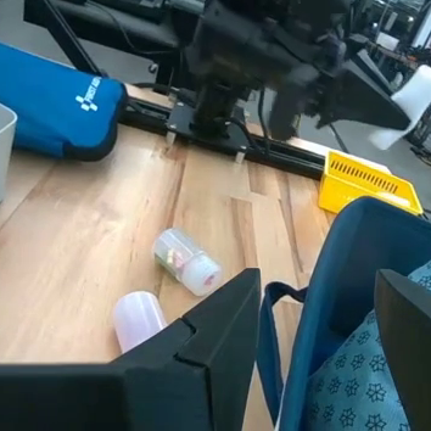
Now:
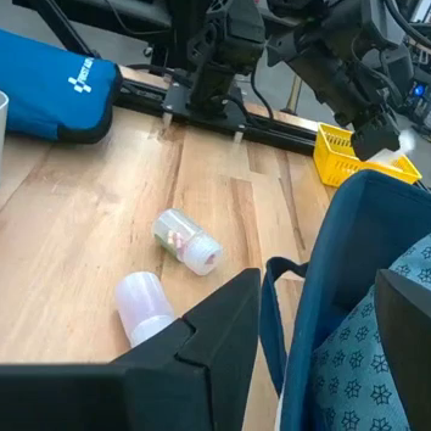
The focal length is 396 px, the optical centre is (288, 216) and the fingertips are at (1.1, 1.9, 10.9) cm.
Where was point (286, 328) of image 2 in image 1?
[283, 354]
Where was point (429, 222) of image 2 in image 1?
[425, 251]
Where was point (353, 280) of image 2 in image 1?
[350, 306]
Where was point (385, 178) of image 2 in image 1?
[383, 206]
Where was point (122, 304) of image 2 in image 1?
[119, 323]
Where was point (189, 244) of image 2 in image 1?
[188, 264]
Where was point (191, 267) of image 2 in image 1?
[190, 287]
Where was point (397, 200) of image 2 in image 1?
[395, 227]
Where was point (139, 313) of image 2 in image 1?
[136, 333]
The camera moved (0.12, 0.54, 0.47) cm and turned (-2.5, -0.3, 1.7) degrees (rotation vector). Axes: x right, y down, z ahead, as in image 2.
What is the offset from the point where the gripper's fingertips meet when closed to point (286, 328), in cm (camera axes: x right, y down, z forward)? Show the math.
Same point in image 1: (283, 354)
Lens distortion: small
With the camera's turn undone = (283, 354) rotated by (2.5, 0.3, -1.7) degrees = (289, 335)
Shift in y = 335 - 328 = 7 px, too small to triangulate
Depth ≈ 33.3 cm
Right of the camera = (x - centre x) · depth / focal length = (286 - 288) · 33.3 / 396 = -0.2 cm
Down from the camera = (y - centre y) · depth / focal length = (328 - 216) · 33.3 / 396 = 9.4 cm
From the fingertips = (right, down, depth) - fingertips = (-0.2, 9.4, 33.3) - (1.1, 1.9, 10.9) = (-1.3, 7.5, 22.4) cm
Between the fingers? no
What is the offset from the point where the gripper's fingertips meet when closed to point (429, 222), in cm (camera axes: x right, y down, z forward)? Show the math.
Same point in image 1: (425, 251)
Lens distortion: small
With the camera's turn undone = (425, 251) rotated by (2.5, 0.3, -1.7) degrees = (428, 230)
Shift in y = 230 - 222 = 8 px, too small to triangulate
Depth ≈ 32.7 cm
Right of the camera = (x - centre x) · depth / focal length = (429 - 288) · 32.7 / 396 = 11.6 cm
Down from the camera = (y - centre y) · depth / focal length = (222 - 216) · 32.7 / 396 = 0.5 cm
From the fingertips = (right, down, depth) - fingertips = (11.6, 0.5, 32.7) - (1.1, 1.9, 10.9) = (10.5, -1.4, 21.8) cm
Between the fingers? no
